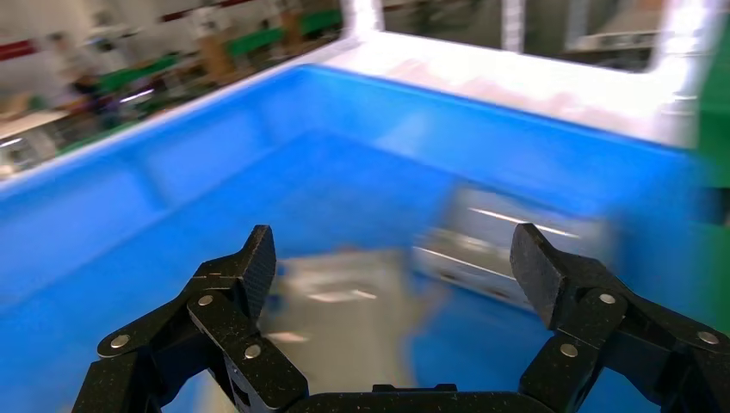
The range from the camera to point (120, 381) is 8.0 cm.
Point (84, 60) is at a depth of 289.2 cm.
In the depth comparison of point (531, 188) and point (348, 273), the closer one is point (348, 273).
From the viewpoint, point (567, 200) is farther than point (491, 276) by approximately 6.9 cm.
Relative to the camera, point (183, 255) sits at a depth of 28.4 cm.
